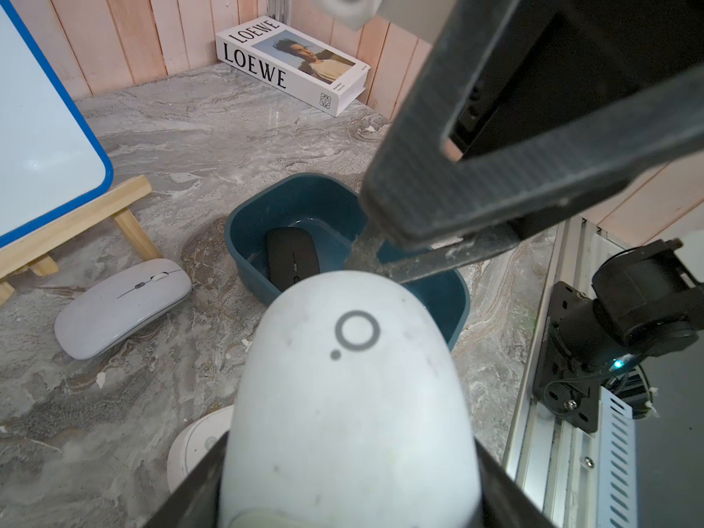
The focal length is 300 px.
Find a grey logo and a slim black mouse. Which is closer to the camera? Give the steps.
Grey logo: pixel (355, 347), depth: about 6.9 cm
Slim black mouse: pixel (291, 250), depth: about 33.8 cm
Compare the depths: 6.9 < 33.8
Closer to the camera: grey logo
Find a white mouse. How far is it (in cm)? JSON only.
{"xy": [135, 295], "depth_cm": 26.6}
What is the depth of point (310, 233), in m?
0.381
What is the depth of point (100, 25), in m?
0.429
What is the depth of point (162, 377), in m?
0.258
